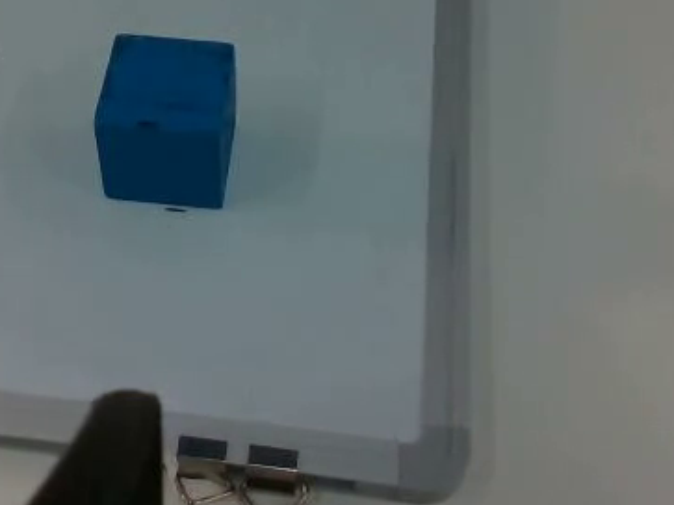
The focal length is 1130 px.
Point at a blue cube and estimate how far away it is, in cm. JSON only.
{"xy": [168, 95], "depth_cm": 43.8}
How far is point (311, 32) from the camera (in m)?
0.529
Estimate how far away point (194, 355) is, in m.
0.422
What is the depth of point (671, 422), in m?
0.404
